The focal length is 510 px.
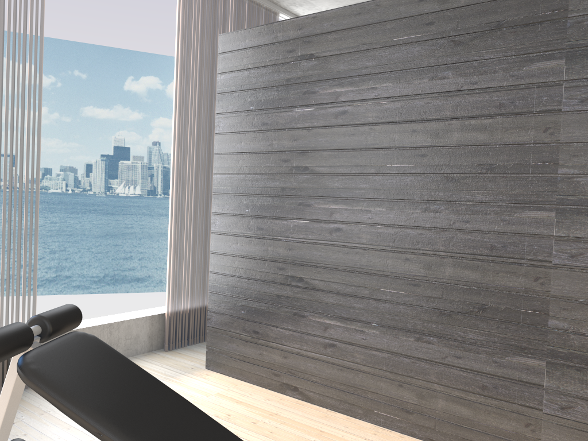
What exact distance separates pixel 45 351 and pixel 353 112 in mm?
1857

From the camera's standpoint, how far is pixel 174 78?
358 centimetres

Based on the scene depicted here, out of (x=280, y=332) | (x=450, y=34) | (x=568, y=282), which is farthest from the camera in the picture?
(x=280, y=332)

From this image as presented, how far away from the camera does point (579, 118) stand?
79.8 inches

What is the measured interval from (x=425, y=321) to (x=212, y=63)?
2496 millimetres

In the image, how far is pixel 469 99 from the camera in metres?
2.29

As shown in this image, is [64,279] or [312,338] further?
[64,279]

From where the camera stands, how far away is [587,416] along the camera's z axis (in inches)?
79.2

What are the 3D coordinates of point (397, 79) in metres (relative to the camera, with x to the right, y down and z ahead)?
(0.51, -0.69, 2.49)

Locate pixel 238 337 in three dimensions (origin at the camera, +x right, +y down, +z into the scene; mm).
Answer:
(-341, 722, 3132)

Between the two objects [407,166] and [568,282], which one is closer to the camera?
[568,282]

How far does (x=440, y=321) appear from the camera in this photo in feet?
7.76

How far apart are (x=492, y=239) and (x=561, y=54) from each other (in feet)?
2.63

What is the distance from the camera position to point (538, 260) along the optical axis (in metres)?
2.12

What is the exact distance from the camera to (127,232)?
31.0 m

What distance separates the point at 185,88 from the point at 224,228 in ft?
3.75

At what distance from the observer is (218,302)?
10.6 feet

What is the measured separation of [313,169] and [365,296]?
0.74 m

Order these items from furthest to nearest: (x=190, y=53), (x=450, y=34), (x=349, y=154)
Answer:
(x=190, y=53), (x=349, y=154), (x=450, y=34)

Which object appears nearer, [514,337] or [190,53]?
[514,337]

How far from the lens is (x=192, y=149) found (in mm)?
3718

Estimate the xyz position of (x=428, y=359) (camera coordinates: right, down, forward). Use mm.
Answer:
(635, 654, 2401)

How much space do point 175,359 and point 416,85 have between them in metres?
2.35
